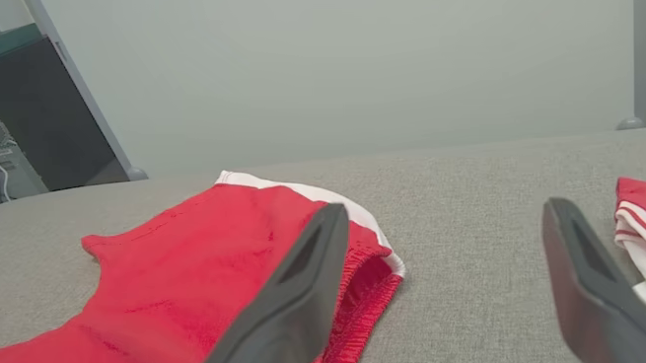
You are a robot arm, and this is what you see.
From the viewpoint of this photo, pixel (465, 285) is 29 centimeters away.
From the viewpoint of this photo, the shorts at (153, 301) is 38 centimeters away.
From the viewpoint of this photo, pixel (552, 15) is 61 centimeters away.
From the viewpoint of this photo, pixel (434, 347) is 26 centimeters away.
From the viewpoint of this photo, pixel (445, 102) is 74 centimeters away.
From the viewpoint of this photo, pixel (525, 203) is 34 centimeters away.
